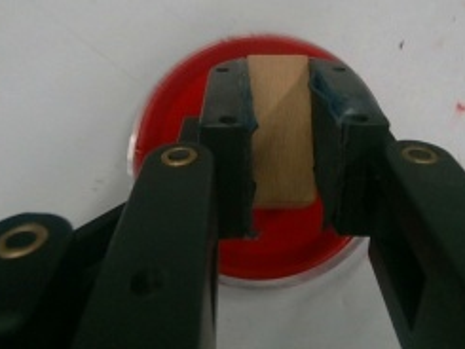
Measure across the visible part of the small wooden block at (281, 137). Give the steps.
Real size: about 3.8 cm
Edge pixels: (277, 56), (285, 208)
Size in the image = sqrt((285 - 277)^2 + (208 - 56)^2) = 152 px
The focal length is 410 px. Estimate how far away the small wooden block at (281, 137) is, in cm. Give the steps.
Depth = focal length * real size / size in the image = 410 * 3.8 / 152 = 10.2 cm
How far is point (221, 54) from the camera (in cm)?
13.3
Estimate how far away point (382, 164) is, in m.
0.079
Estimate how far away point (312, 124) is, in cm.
10.2
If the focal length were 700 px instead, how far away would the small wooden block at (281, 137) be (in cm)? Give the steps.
Depth = focal length * real size / size in the image = 700 * 3.8 / 152 = 17.5 cm
